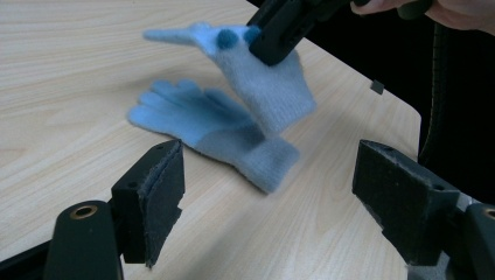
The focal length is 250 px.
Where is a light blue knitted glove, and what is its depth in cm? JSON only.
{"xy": [270, 88], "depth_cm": 16.2}
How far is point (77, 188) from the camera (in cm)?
14.1
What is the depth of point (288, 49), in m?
0.162
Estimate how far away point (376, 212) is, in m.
0.087
